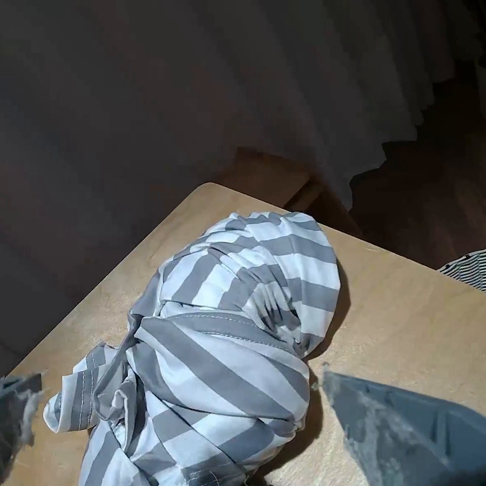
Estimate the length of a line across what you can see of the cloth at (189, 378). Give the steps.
Physical size ≈ 12.6 cm
Edge pixels: (129, 313), (265, 461)
Apparent size = √((265 − 129)² + (461 − 313)²) = 201 px
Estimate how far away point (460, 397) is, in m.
0.198
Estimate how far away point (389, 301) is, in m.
0.255
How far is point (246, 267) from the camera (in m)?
0.243
